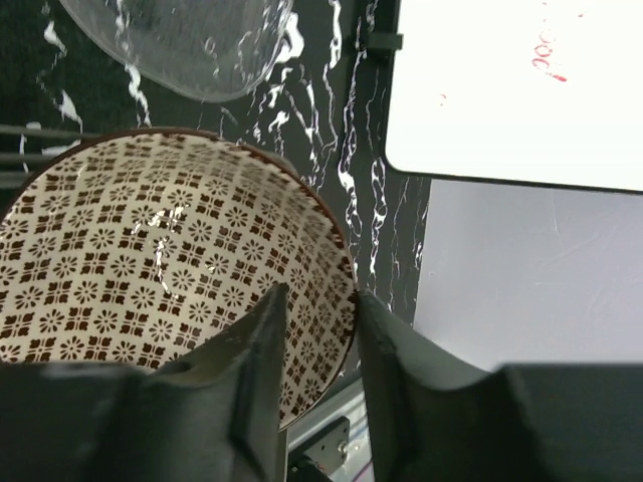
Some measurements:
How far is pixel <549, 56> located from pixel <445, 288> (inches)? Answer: 13.6 inches.
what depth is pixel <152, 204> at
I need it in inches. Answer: 5.9 inches.
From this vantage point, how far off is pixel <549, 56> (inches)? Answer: 14.0 inches.
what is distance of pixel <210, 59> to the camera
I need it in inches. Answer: 10.1 inches.
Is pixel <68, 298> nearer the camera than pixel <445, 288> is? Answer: Yes.
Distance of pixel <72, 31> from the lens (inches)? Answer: 7.9 inches.
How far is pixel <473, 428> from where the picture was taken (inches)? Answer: 1.4 inches.
